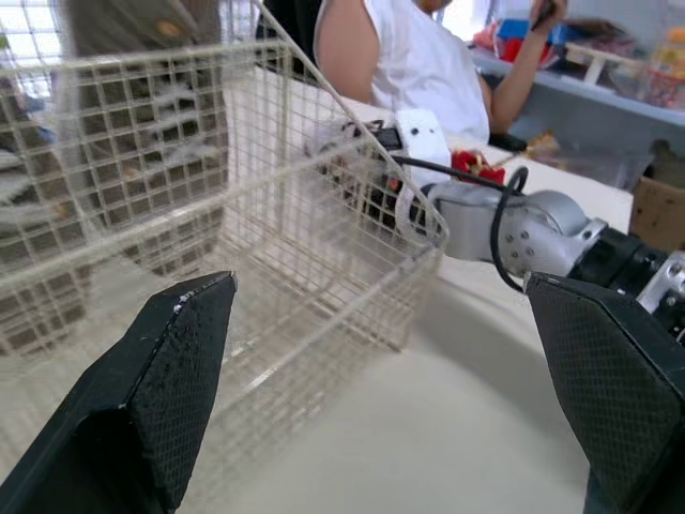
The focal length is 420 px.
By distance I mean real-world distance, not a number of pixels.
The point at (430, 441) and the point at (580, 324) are 21.1 cm apart.
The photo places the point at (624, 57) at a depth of 125.7 cm.
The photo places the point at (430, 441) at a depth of 26.3 cm.
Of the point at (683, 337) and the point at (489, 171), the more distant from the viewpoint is the point at (489, 171).
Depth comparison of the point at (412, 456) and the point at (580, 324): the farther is the point at (412, 456).
